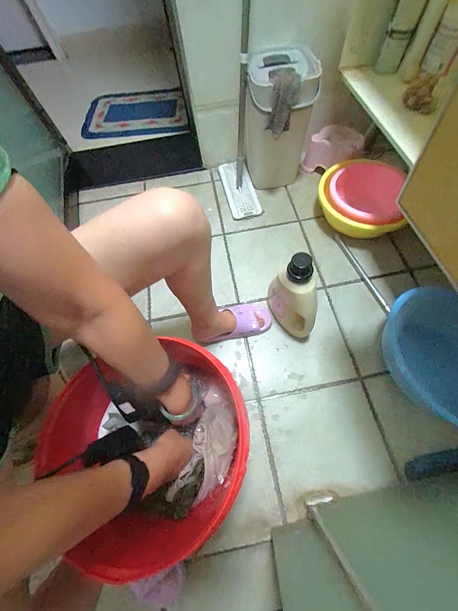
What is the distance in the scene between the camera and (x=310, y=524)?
0.58 metres

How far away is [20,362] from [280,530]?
2.152 ft

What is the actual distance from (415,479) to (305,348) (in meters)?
0.40

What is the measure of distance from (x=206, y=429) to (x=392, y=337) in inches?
21.79

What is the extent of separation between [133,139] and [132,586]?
64.93 inches

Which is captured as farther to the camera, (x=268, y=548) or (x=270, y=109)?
(x=270, y=109)

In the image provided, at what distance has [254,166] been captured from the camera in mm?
986

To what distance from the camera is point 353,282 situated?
2.715 ft

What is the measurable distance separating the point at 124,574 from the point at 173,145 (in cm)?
150.9

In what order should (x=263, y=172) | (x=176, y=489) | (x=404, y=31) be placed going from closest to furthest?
(x=176, y=489) → (x=404, y=31) → (x=263, y=172)

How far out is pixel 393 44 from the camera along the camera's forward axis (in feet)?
2.09

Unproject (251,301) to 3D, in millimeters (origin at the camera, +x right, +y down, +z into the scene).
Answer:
(76, -17, 815)

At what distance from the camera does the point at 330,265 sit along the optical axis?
867 millimetres

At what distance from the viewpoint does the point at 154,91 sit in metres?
1.43

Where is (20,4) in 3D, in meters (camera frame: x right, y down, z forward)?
(-1.286, -1.861, 1.467)

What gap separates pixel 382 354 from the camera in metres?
0.68

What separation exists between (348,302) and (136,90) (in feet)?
5.92

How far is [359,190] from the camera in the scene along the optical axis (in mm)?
994

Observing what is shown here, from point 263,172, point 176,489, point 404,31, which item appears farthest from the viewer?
point 263,172

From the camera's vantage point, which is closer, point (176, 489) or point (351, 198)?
point (176, 489)

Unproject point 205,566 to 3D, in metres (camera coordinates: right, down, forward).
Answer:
(-0.053, 0.617, 0.619)

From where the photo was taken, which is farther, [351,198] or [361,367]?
[351,198]

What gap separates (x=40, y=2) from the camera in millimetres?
1378
